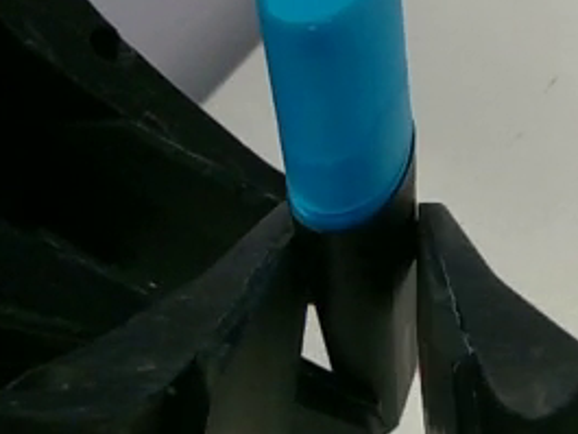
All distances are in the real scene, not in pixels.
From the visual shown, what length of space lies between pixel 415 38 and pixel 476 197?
0.622 ft

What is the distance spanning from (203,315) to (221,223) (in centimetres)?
7.2

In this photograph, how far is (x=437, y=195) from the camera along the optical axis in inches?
26.31

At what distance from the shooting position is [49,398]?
7.2 centimetres

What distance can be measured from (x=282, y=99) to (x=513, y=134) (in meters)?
0.585

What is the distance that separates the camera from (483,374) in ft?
0.252

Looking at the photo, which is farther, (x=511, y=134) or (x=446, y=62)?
(x=446, y=62)

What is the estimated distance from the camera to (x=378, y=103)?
0.106 metres

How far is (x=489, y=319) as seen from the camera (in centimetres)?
9.2

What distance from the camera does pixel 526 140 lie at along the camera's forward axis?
652 mm

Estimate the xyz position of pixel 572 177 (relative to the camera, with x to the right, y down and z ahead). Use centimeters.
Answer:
(21.0, -2.9, 61.8)

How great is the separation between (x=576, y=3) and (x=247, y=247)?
64.9cm

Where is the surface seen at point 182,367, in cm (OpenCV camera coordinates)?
(-0.9, 1.3, 8.2)

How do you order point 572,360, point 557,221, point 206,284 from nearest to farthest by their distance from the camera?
1. point 572,360
2. point 206,284
3. point 557,221

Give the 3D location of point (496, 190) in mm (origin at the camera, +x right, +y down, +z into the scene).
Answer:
(159, -20, 645)

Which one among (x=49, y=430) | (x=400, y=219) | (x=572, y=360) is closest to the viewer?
(x=49, y=430)

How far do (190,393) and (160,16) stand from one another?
2.586 ft

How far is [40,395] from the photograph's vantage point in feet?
0.242

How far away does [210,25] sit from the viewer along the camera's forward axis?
86.6 centimetres

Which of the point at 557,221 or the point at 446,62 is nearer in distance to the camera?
the point at 557,221

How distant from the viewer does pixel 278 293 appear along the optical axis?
12.2 cm

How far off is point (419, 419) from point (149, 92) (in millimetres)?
461

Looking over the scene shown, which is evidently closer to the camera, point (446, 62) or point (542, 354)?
point (542, 354)
